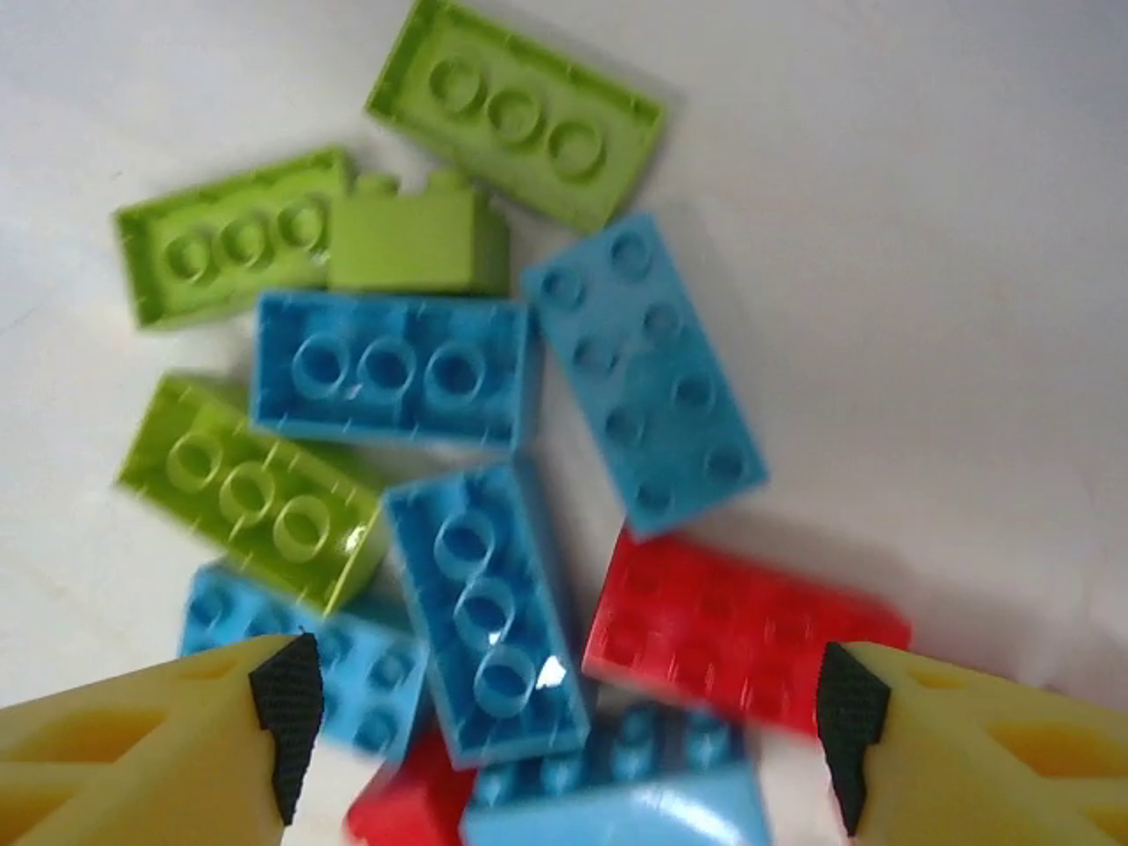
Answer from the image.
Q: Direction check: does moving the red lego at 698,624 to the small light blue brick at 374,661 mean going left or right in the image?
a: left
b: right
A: a
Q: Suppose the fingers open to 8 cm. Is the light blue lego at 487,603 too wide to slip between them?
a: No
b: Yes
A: a
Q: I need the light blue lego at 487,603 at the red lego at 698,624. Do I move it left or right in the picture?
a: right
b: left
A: a
